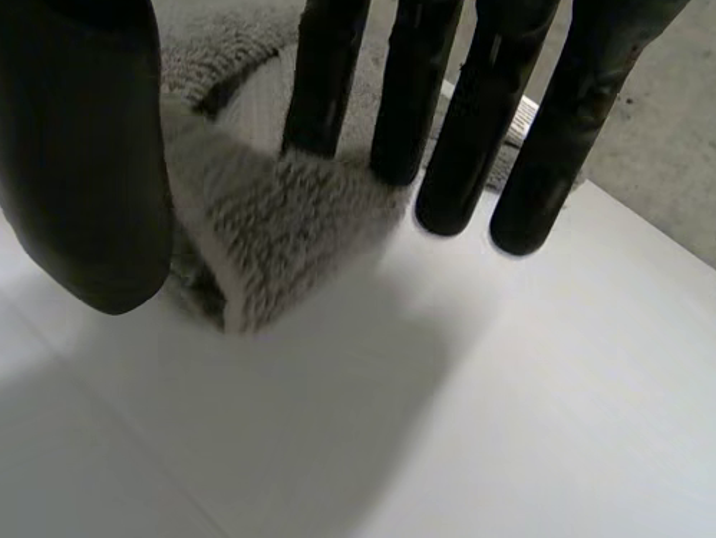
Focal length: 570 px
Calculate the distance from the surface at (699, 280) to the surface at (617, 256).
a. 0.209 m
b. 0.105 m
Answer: b
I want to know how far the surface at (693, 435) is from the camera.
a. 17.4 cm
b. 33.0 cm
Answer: b
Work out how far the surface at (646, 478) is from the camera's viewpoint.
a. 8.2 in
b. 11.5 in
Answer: b
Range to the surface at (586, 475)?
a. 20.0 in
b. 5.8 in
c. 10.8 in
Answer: c
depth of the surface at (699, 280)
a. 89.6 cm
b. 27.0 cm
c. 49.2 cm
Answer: c
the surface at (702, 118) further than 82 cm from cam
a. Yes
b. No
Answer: b
